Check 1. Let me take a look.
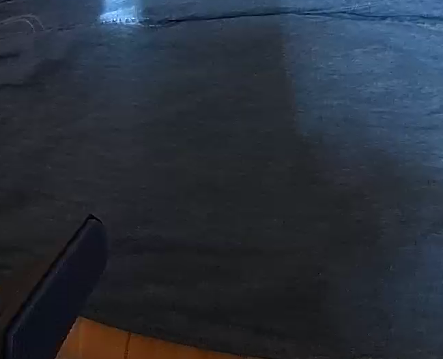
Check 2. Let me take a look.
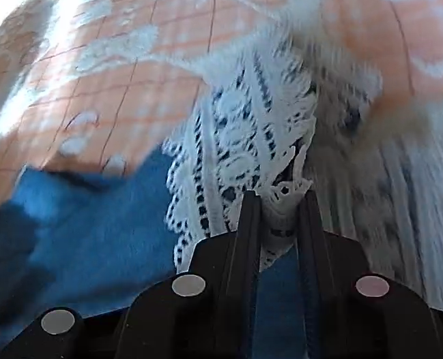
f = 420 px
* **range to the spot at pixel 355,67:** 24.0 cm
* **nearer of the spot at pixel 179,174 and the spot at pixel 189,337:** the spot at pixel 189,337
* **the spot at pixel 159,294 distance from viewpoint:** 8.1 cm
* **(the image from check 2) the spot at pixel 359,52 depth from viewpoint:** 24.6 cm
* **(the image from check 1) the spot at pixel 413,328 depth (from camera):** 15.4 cm
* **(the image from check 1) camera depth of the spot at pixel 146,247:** 18.7 cm
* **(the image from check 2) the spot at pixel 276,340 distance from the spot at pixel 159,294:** 10.7 cm
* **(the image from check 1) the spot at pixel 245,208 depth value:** 18.8 cm
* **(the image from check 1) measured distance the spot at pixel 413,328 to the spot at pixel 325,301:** 3.9 cm
